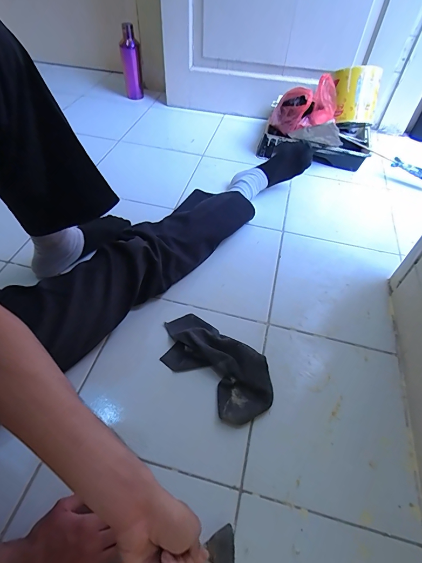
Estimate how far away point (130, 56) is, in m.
1.202
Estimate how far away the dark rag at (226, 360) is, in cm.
58.1
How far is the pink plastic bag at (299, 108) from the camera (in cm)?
95.2
